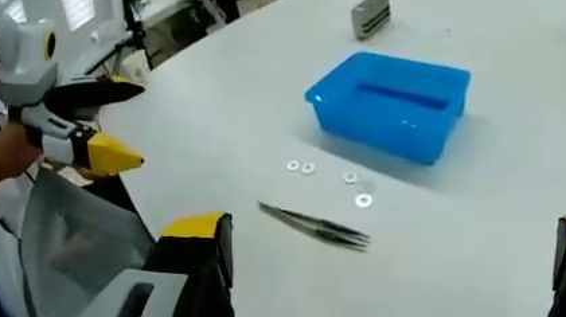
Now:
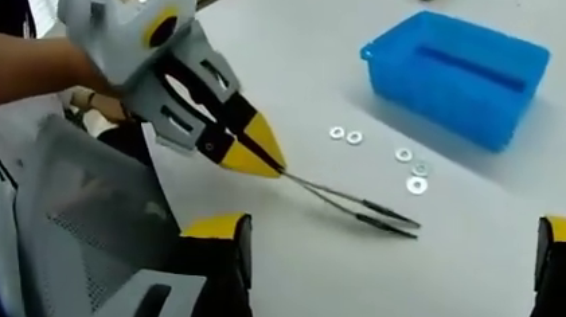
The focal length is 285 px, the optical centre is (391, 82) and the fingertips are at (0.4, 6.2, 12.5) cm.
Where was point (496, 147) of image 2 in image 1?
[429, 161]
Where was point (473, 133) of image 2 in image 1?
[408, 152]
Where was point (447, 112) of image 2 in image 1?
[384, 137]
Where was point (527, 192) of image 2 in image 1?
[462, 196]
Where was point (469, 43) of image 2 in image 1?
[400, 75]
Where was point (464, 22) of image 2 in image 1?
[394, 57]
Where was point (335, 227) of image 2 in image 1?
[297, 245]
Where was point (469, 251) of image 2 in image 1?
[414, 251]
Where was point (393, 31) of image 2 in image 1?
[333, 73]
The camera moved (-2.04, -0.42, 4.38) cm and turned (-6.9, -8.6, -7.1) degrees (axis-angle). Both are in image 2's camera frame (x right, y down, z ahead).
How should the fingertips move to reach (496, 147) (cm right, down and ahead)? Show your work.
Match in image 1: (429, 161)
Lens distortion: too large to triangulate
Estimated depth ≈ 23.2 cm
Right of the camera ≈ 9.1 cm
Down from the camera ≈ 5.6 cm
Offset = (right, down, depth) − fingertips = (9.1, 5.6, 23.2) − (0.4, 6.2, 12.5) = (8.7, -0.6, 10.7) cm
Between the fingers? no
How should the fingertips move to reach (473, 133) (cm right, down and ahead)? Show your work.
Match in image 1: (408, 152)
Lens distortion: too large to triangulate
Estimated depth ≈ 24.3 cm
Right of the camera ≈ 7.3 cm
Down from the camera ≈ 4.5 cm
Offset = (right, down, depth) − fingertips = (7.3, 4.5, 24.3) − (0.4, 6.2, 12.5) = (6.9, -1.7, 11.8) cm
Between the fingers? no
